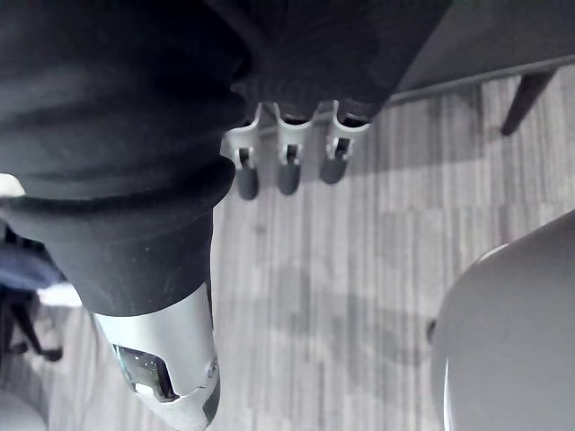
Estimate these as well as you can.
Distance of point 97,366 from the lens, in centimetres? approx. 105.4 centimetres
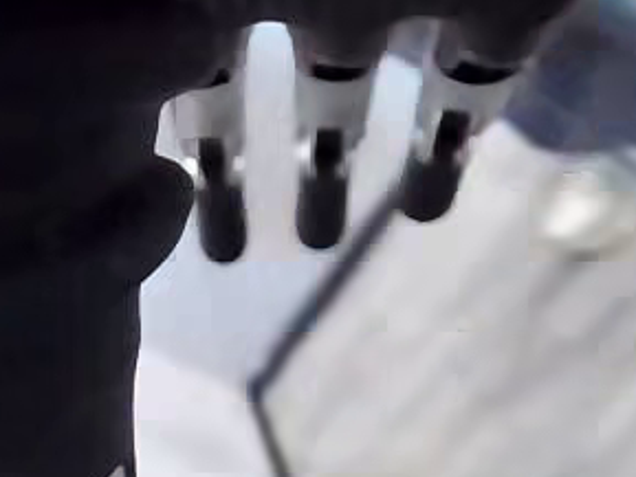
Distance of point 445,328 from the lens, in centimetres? approx. 105.1 centimetres
